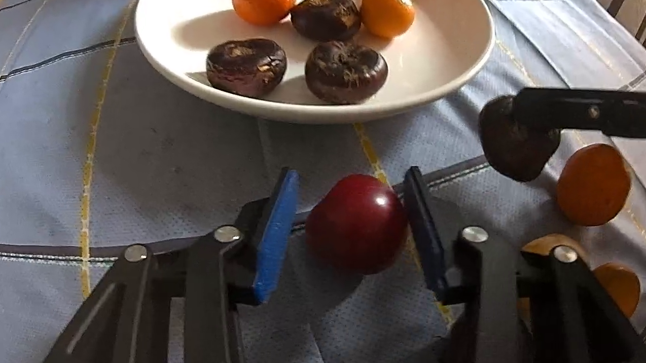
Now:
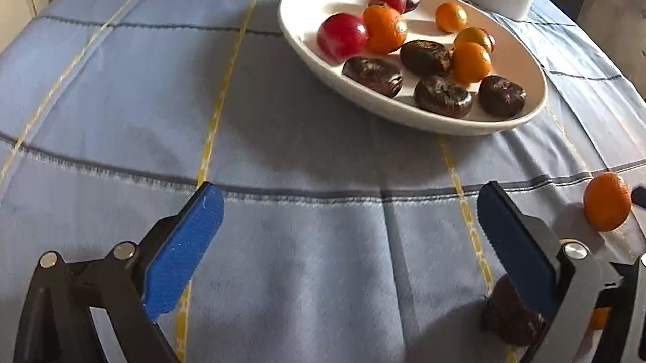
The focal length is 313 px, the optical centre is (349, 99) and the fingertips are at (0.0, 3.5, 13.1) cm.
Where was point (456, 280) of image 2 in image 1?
[397, 318]
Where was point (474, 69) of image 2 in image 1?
[391, 19]
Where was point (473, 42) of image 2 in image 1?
out of view
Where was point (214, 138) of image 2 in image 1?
[90, 189]
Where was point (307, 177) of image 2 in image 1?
[185, 220]
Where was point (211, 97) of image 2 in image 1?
[85, 137]
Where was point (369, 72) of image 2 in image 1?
[232, 62]
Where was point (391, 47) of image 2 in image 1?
[277, 15]
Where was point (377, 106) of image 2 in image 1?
[248, 107]
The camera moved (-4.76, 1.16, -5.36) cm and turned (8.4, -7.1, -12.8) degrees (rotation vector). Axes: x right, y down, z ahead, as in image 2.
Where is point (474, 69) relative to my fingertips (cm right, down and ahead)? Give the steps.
Match in image 1: (391, 19)
Lens distortion: too large to triangulate
Estimated depth ≈ 24.9 cm
Right of the camera ≈ 10.6 cm
Down from the camera ≈ -2.5 cm
Offset = (right, down, depth) - fingertips = (10.6, -2.5, 24.9) - (0.0, 3.5, 13.1) = (10.6, -6.0, 11.8) cm
Between the fingers? no
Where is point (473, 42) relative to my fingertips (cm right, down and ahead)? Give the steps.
Match in image 1: out of view, so can't triangulate
Estimated depth ≈ 25.6 cm
Right of the camera ≈ 10.8 cm
Down from the camera ≈ -4.9 cm
Offset = (right, down, depth) - fingertips = (10.8, -4.9, 25.6) - (0.0, 3.5, 13.1) = (10.8, -8.4, 12.5) cm
Between the fingers? no
